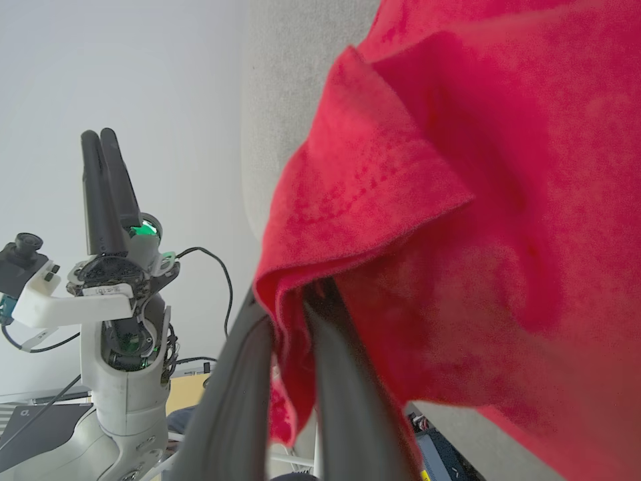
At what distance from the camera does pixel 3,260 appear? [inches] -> It's 9 in away.
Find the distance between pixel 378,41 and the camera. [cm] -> Estimated at 16 cm.
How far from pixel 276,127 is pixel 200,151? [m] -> Around 0.39 m, point to point.
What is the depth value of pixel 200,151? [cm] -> It's roughly 68 cm from the lens.
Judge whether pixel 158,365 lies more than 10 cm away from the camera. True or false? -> true
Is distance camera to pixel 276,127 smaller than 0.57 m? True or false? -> true
